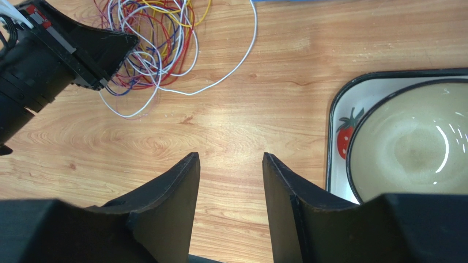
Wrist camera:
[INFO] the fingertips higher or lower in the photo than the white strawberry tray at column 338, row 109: lower
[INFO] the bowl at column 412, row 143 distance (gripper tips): 19.3 centimeters
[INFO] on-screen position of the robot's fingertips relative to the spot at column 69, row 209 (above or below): above
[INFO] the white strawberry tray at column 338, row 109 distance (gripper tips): 15.7 centimeters
